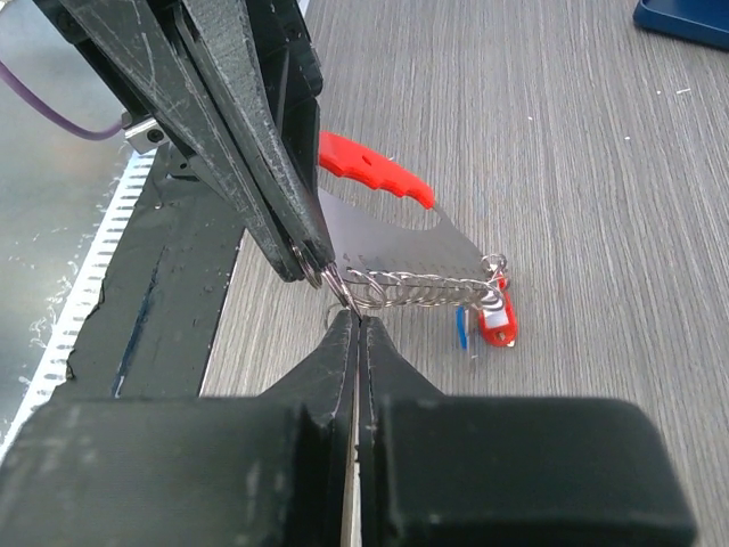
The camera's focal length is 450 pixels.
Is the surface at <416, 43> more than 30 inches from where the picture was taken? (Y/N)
N.
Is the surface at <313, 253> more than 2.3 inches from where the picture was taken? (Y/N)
Y.
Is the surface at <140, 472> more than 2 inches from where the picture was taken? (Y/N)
N.
